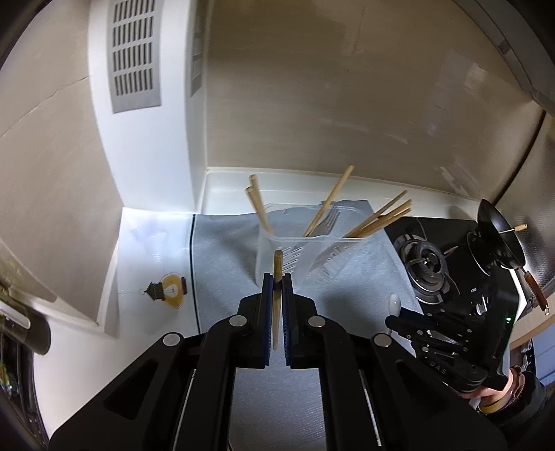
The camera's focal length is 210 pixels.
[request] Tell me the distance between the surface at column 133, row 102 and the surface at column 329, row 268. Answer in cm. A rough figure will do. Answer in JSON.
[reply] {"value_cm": 38}
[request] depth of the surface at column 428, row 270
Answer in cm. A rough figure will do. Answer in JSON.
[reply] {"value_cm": 39}
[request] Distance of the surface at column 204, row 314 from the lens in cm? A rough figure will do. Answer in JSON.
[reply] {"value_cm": 31}
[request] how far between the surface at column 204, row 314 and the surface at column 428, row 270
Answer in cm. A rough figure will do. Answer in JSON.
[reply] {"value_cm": 47}
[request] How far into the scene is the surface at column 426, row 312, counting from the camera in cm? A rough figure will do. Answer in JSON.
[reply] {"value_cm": 36}
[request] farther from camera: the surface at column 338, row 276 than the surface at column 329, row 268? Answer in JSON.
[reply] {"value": true}
